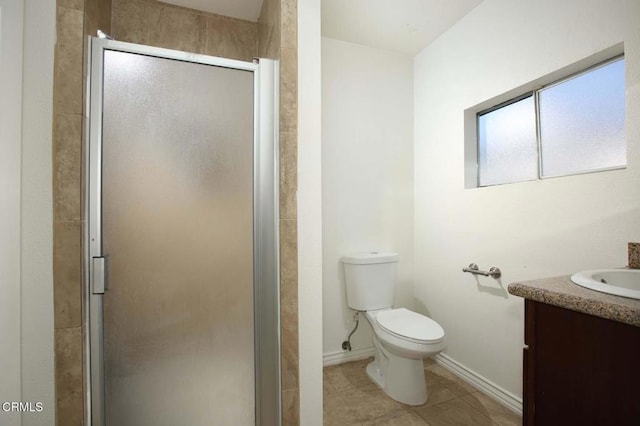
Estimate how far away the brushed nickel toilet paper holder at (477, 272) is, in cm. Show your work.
Edge pixels: (462, 268), (501, 275)
True size ≈ 25.5 cm
Apparent size = √((501 - 462)² + (275 - 268)²) = 40 px
Focal length ≈ 260 px
Depth = focal length × true size / apparent size = 260 × 25.5 / 40 = 165.8 cm
